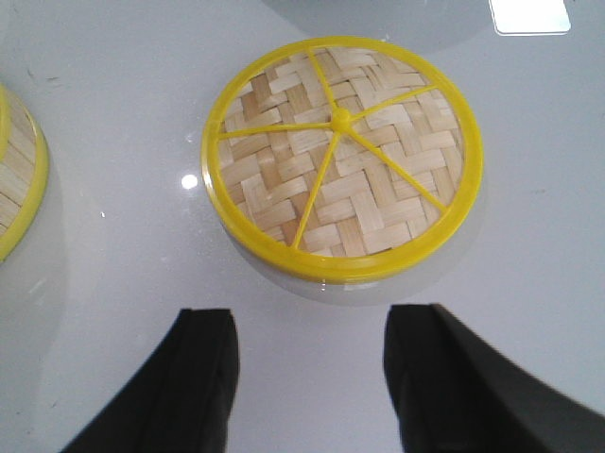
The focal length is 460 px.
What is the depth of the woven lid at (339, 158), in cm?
37.1
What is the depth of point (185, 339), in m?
0.095
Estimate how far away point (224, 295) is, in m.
0.336
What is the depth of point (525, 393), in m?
0.076
